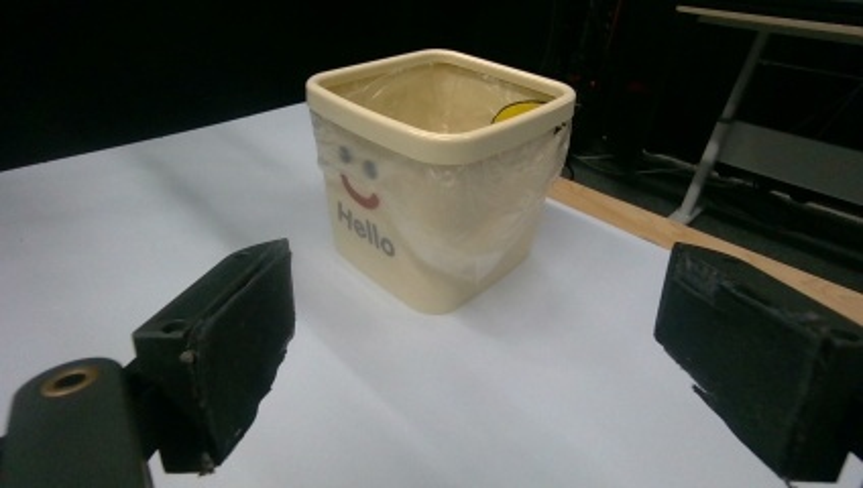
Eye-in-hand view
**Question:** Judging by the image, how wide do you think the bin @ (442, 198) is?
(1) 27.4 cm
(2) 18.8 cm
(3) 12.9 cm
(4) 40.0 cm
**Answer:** (2) 18.8 cm

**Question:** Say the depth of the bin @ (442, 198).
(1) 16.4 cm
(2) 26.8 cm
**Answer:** (2) 26.8 cm

